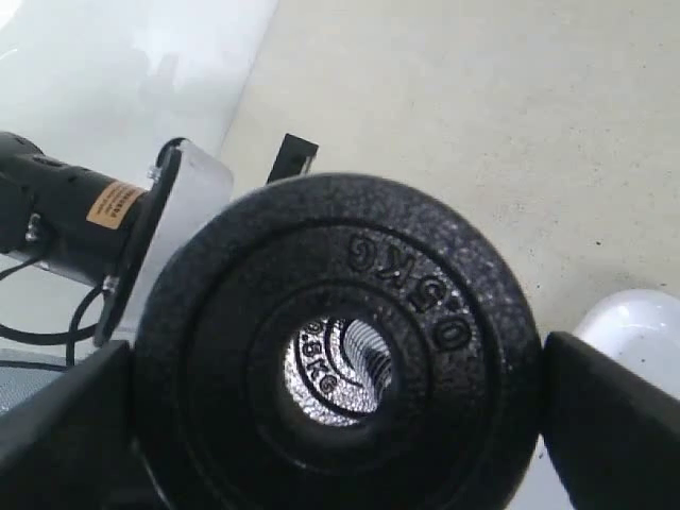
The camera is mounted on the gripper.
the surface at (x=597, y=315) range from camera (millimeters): 260
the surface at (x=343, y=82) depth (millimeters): 596
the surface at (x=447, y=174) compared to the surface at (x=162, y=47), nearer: surface at (x=447, y=174)
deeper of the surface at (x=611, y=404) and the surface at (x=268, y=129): surface at (x=268, y=129)
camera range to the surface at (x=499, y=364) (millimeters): 105
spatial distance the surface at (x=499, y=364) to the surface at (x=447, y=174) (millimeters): 313
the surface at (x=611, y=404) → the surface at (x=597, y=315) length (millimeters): 191
